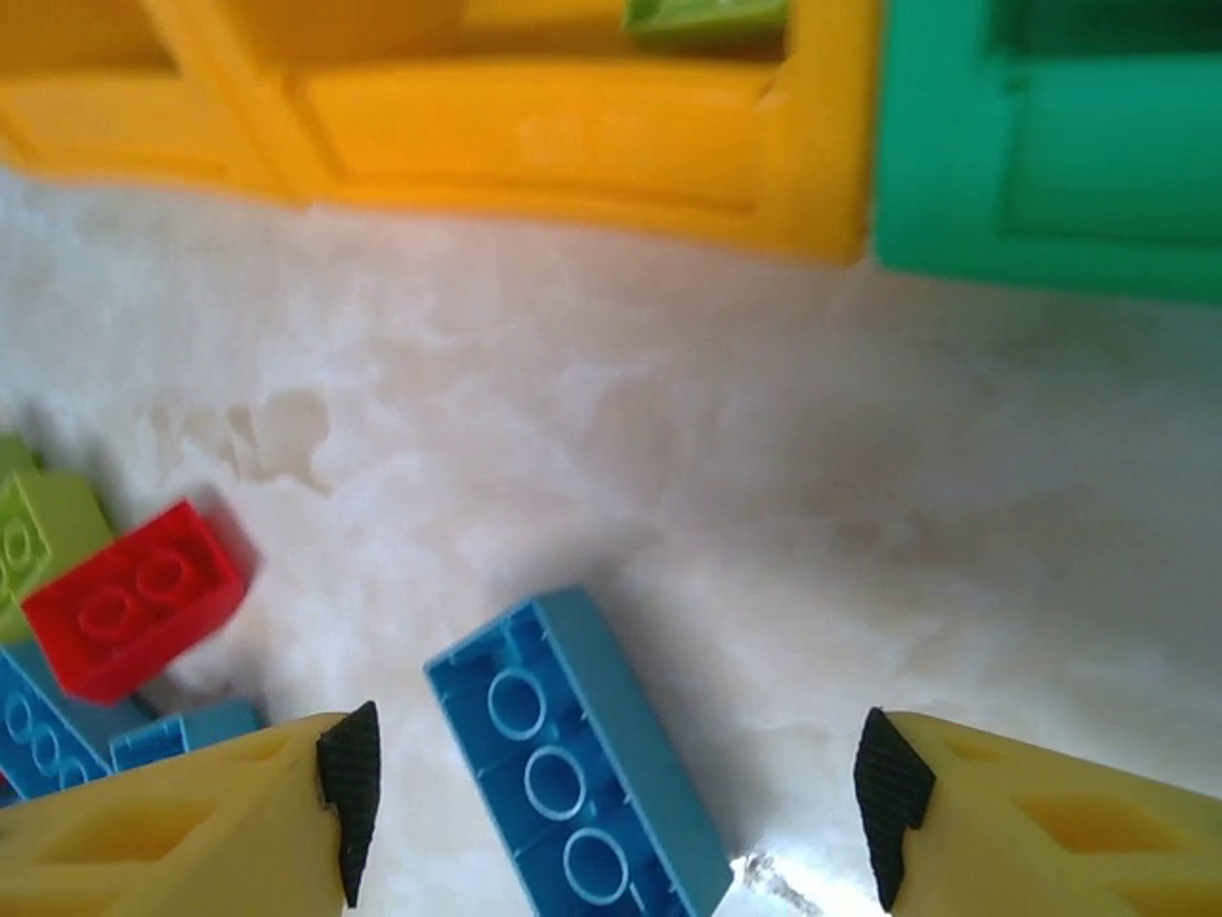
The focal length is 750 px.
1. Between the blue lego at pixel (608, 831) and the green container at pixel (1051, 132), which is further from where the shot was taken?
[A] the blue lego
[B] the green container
A
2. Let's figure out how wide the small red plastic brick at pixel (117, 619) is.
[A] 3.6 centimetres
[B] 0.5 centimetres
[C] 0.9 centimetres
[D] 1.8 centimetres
A
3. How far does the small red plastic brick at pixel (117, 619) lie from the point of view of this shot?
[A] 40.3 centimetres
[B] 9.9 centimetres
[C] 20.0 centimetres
C
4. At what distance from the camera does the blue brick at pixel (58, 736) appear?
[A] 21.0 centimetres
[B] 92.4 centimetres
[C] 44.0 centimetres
A
